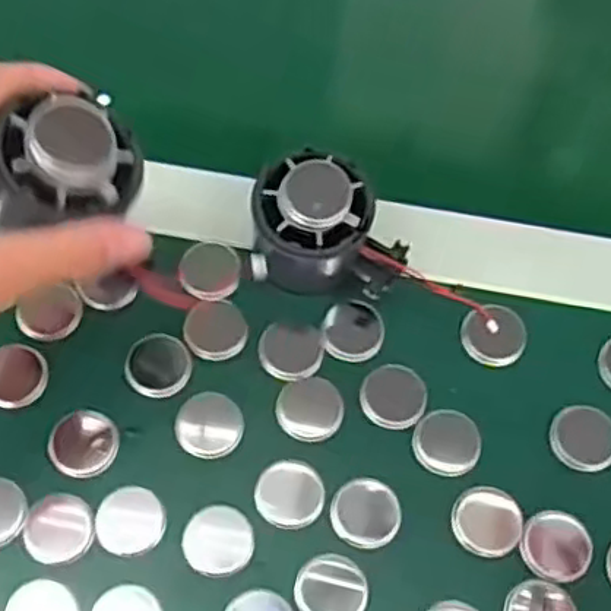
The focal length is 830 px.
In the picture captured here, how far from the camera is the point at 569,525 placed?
371 millimetres

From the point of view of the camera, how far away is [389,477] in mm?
376

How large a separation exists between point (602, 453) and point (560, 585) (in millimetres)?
66

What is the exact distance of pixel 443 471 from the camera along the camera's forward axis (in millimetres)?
378

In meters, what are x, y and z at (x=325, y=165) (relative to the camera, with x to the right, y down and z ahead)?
(0.009, -0.062, 0.380)

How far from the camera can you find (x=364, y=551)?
0.361 m

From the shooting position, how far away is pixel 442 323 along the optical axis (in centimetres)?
41.2

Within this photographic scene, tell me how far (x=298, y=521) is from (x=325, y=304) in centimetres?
10.7

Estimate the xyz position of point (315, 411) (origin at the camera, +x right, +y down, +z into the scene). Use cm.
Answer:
(0.4, 5.0, 38.5)

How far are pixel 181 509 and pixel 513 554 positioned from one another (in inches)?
5.85

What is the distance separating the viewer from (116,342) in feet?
1.290

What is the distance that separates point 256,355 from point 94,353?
78 mm

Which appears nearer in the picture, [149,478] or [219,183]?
[149,478]

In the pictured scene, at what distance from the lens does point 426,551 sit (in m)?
0.363

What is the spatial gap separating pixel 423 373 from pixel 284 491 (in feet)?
0.294

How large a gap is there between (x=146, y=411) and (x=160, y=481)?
1.37 inches

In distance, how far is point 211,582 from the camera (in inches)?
13.67

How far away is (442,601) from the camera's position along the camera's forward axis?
35.3 centimetres

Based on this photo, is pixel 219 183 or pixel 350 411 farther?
pixel 219 183

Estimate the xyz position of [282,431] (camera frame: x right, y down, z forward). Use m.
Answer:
(-0.011, 0.059, 0.380)
